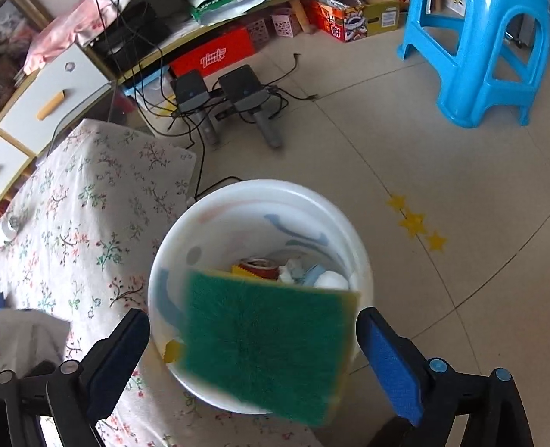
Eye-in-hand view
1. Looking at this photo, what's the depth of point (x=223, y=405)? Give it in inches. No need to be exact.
around 6 in
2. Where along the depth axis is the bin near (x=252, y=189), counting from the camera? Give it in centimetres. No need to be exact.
around 23 cm
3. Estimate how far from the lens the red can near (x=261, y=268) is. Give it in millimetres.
around 308 mm
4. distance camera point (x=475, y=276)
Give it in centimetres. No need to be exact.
around 42 cm
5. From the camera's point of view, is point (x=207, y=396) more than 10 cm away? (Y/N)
Y
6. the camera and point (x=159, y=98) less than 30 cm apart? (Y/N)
N
